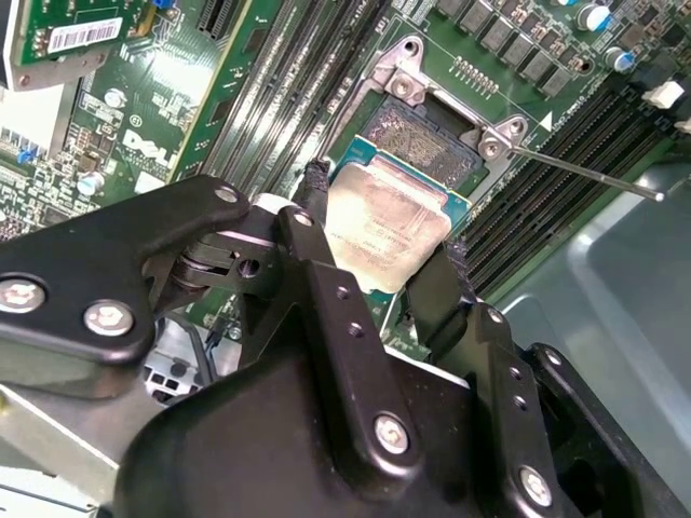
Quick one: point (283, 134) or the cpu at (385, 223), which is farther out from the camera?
Point (283, 134).

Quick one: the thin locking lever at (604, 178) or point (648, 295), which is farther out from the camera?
Point (648, 295).

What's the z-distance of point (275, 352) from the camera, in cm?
7.6cm.

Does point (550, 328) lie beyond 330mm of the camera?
Nope.

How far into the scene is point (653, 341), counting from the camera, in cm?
15.5cm.

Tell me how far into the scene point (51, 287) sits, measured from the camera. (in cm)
6.0cm.

